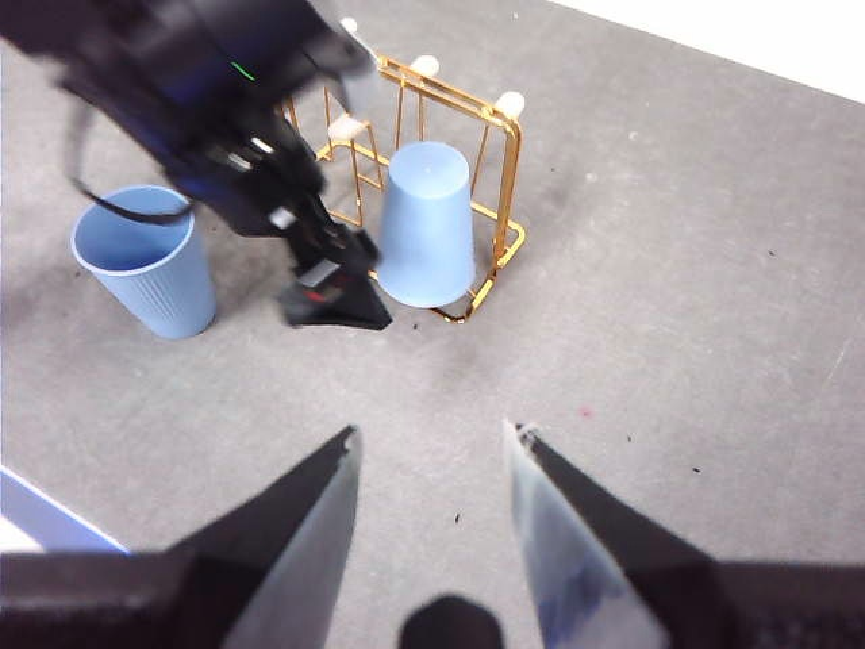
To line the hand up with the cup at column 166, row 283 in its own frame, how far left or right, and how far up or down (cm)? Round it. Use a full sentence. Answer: The alignment correction needed for the cup at column 166, row 283 in the gripper's own frame is 20 centimetres to the left and 6 centimetres down.
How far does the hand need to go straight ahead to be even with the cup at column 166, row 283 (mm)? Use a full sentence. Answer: In the pointing direction, the distance still to close between the jaws and the cup at column 166, row 283 is 312 millimetres.
